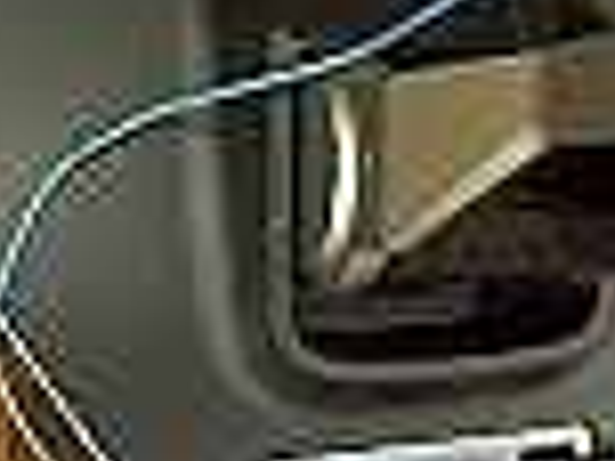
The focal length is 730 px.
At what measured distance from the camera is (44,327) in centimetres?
35.6

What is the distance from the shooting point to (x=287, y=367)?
401mm

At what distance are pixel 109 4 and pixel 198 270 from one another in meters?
0.145

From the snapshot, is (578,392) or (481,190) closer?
(481,190)

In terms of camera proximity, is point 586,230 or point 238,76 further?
point 238,76

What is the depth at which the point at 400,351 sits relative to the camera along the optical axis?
16.45 inches

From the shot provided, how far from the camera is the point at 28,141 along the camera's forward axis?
0.359 meters

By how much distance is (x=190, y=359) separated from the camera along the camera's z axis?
0.384 meters

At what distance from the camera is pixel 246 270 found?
38.6cm

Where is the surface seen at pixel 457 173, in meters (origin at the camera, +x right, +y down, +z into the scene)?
(0.056, -0.021, 0.291)

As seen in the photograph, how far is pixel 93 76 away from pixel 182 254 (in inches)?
4.01

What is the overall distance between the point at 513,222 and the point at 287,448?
0.631 ft

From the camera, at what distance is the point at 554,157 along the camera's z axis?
0.916ft

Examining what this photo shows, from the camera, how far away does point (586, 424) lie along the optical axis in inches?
19.07

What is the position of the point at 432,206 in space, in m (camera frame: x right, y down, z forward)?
(0.049, -0.009, 0.302)

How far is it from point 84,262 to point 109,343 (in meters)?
0.044

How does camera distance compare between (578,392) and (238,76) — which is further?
(578,392)

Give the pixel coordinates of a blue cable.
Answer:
(12, 270)
